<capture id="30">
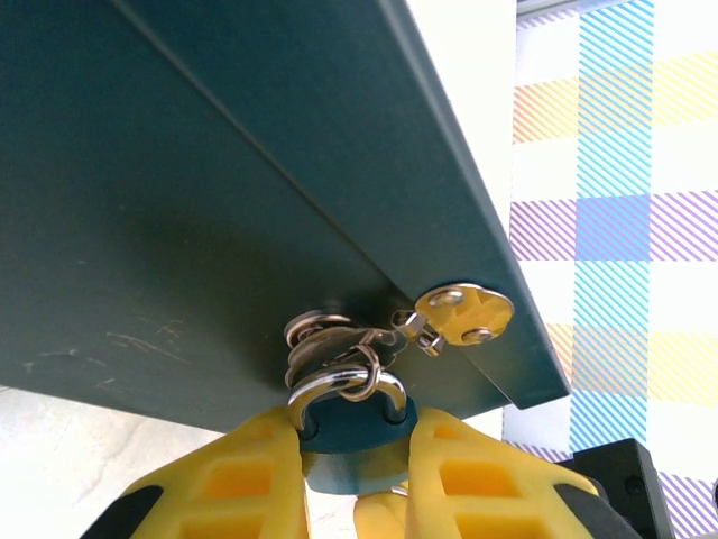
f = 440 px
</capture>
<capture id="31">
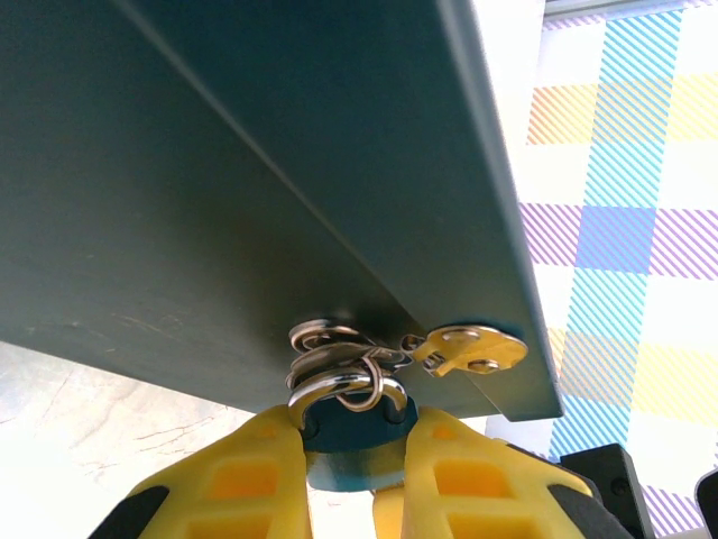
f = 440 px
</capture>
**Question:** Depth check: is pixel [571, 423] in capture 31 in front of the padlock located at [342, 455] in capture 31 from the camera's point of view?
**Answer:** no

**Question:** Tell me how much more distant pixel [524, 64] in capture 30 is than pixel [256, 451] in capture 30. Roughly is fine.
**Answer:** 596 millimeters

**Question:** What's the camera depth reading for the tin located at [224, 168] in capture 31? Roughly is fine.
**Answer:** 49 millimeters

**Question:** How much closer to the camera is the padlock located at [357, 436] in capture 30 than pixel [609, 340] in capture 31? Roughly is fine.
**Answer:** 501 millimeters

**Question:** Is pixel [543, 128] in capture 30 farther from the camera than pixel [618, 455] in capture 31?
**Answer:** yes

